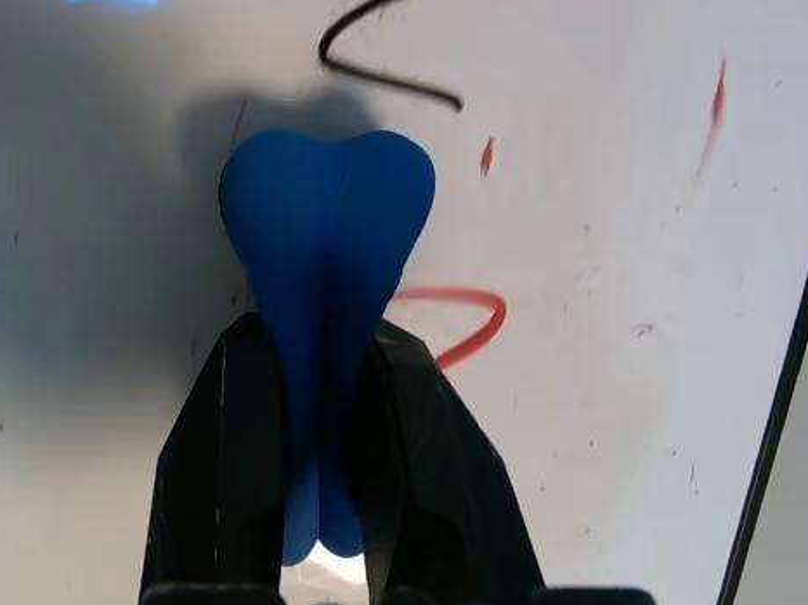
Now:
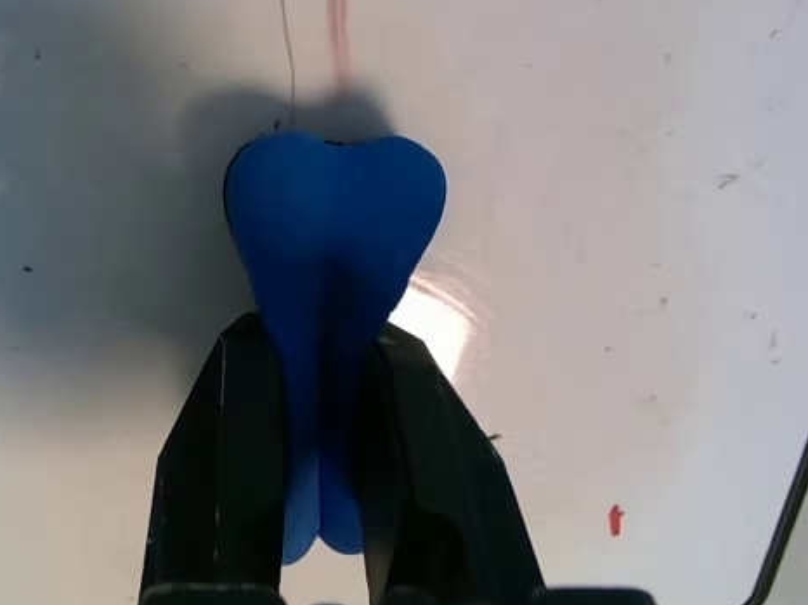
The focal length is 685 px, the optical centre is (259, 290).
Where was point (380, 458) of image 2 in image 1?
on the gripper
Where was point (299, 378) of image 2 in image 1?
on the gripper
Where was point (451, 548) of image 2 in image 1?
on the gripper
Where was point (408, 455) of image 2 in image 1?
on the gripper
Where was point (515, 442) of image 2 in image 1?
hidden
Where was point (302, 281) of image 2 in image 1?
moved
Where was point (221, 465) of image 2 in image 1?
on the gripper
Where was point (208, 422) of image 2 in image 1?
on the gripper
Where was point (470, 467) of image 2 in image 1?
on the gripper
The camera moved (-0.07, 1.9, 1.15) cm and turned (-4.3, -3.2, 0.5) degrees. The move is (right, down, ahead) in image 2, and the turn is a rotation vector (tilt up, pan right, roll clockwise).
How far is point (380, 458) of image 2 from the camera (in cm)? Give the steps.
Same point in image 1: it moves with the camera, so can't triangulate
Estimated depth ≈ 9.3 cm
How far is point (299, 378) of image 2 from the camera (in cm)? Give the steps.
Same point in image 1: it moves with the camera, so can't triangulate
Estimated depth ≈ 10.7 cm
